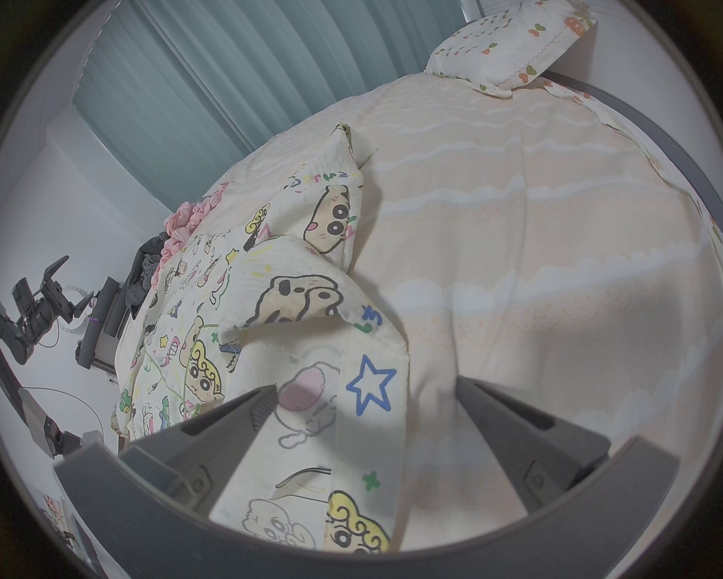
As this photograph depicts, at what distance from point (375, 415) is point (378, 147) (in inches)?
10.50

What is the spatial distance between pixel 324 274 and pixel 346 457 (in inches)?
3.43

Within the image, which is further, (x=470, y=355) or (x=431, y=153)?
(x=431, y=153)

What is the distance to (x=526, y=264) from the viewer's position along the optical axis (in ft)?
0.276

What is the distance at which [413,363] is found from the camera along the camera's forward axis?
0.082 meters

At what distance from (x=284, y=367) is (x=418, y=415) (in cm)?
7.4

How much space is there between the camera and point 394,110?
29.6cm

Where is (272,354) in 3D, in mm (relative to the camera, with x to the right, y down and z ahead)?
(-51, 37, 103)

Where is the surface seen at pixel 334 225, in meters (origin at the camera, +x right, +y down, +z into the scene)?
(-0.017, -0.041, 0.121)

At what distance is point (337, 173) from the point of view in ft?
0.461

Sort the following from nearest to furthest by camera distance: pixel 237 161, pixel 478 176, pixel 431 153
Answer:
pixel 478 176, pixel 431 153, pixel 237 161

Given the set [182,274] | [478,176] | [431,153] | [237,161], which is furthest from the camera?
[237,161]

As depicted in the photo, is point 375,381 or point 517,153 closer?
point 375,381

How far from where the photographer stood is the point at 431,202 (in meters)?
0.129

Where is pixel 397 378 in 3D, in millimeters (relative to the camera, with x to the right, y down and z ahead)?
(16, 38, 79)

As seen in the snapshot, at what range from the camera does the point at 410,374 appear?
0.264 feet

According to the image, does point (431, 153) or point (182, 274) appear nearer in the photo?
point (431, 153)

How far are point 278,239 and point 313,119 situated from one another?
936 mm

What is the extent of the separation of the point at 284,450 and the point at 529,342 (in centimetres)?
13.3

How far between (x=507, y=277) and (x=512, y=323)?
0.023m

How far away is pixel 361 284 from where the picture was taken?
11.7 cm

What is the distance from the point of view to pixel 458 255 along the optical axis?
0.331 feet

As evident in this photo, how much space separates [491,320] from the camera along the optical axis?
82 mm
